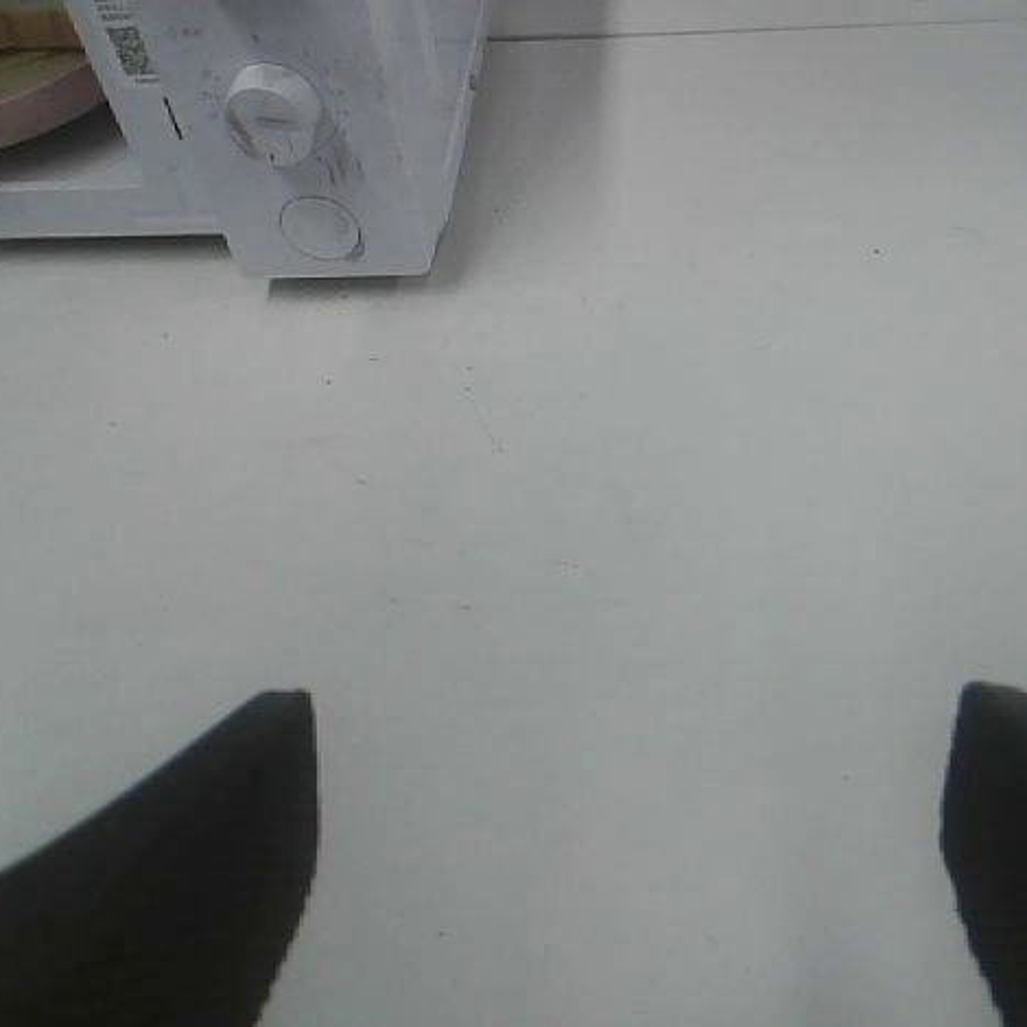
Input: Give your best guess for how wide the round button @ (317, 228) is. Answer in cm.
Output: Roughly 3.6 cm.
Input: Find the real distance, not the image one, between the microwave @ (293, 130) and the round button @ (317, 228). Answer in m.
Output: Straight line: 0.065 m.
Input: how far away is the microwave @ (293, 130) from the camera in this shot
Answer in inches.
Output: About 17.5 in from the camera.
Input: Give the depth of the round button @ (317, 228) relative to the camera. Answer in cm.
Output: 50.5 cm.
